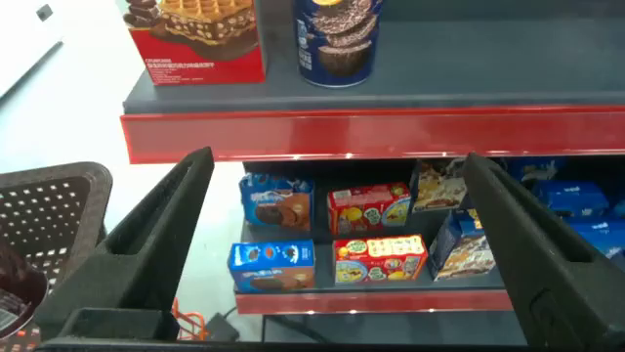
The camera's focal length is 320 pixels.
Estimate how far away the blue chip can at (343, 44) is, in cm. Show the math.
Actual size: about 6.2 cm
Edge pixels: (297, 44), (376, 44)
Size in the image = 376 - 297 = 79 px
Distance = focal length * actual size / size in the image = 320 * 6.2 / 79 = 25.1 cm
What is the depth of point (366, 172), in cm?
67.0
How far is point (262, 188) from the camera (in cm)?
61.8
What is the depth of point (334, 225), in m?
0.633
